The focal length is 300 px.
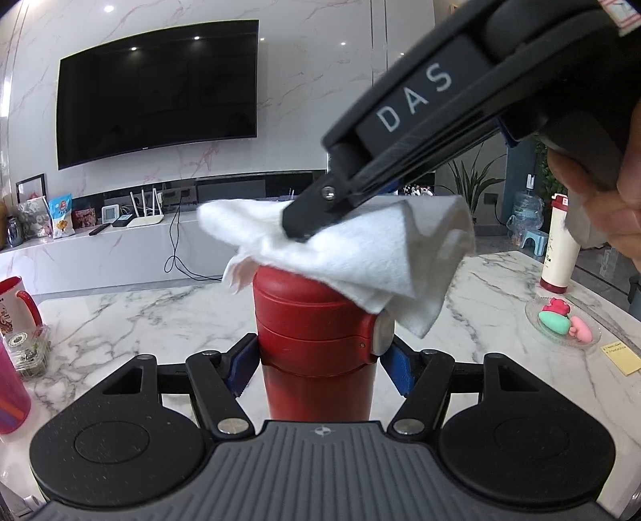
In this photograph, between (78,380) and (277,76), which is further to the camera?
(277,76)

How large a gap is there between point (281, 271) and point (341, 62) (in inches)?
72.34

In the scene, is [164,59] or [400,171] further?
[164,59]

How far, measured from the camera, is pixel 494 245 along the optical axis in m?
2.036

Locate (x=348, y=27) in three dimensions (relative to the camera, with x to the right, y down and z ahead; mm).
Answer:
(161, -1471, 1389)

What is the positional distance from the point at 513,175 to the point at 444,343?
96.56 inches

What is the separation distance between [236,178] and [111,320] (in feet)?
4.542

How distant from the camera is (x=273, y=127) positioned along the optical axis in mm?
1545

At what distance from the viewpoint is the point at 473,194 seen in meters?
1.790

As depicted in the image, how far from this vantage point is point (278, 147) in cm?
159.9

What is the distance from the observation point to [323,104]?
1563mm

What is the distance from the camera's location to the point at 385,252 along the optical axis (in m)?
0.099

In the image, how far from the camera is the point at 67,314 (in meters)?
0.387

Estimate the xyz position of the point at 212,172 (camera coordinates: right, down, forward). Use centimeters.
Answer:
(-62.0, -53.6, 155.3)

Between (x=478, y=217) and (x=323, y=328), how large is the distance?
2.475 m

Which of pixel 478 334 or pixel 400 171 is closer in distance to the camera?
pixel 400 171

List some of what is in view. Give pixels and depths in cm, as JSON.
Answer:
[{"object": "white cloth", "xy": [361, 257], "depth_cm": 10.3}, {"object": "red flask", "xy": [317, 337], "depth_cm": 11.3}, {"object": "white-and-red bottle", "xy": [559, 245], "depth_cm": 44.7}, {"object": "marble table", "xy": [140, 321], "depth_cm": 39.5}]

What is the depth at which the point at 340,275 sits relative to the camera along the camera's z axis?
0.107 metres
